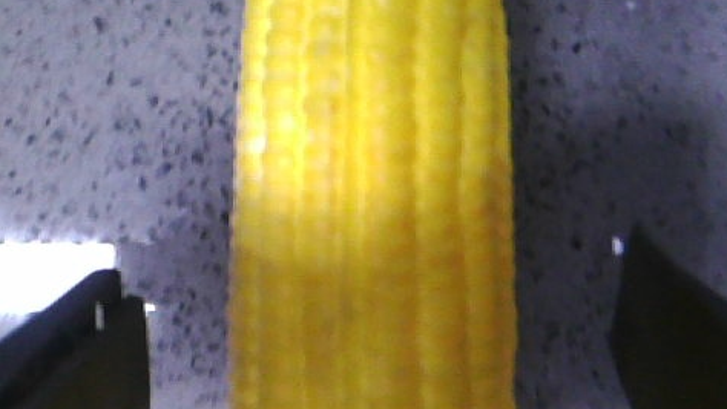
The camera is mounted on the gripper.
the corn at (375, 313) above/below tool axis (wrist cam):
up: 0.1 cm
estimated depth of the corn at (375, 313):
11.6 cm
